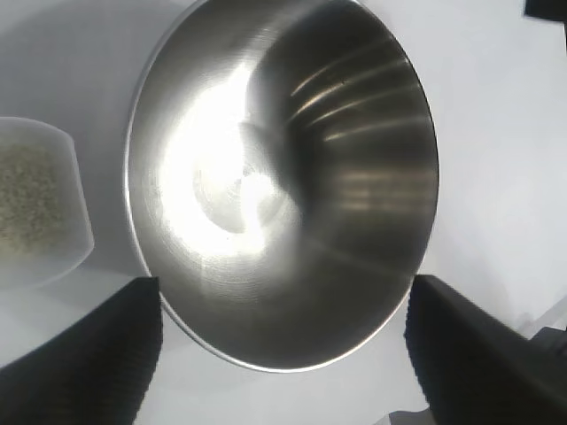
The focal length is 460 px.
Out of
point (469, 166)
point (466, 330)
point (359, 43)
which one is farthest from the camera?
point (469, 166)

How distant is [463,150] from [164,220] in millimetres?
322

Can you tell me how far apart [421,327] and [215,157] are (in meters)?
0.212

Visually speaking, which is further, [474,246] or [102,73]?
[474,246]

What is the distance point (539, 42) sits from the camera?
0.550m

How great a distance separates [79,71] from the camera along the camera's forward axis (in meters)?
0.261

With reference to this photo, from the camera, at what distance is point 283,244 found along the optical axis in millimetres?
320

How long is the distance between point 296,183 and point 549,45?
0.433m

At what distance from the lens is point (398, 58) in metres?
0.261

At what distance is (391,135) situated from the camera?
290 mm

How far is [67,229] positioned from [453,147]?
0.355 meters

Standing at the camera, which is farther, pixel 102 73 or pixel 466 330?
pixel 102 73

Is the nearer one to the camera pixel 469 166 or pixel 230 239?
pixel 230 239

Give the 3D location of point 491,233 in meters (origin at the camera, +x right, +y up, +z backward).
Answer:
(0.217, -0.035, -0.494)

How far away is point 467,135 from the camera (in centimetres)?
46.8

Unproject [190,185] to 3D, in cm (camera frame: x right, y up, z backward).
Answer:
(-6.3, 1.0, -29.0)

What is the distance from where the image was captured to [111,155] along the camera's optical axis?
10.66 inches

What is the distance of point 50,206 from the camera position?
248 millimetres

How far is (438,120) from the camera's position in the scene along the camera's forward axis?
17.46 inches

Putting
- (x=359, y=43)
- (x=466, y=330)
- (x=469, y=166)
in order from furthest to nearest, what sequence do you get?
1. (x=469, y=166)
2. (x=359, y=43)
3. (x=466, y=330)

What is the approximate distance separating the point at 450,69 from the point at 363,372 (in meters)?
0.296

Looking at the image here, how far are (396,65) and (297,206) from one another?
0.382 ft

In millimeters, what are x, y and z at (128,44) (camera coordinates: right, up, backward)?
(-96, 94, -276)
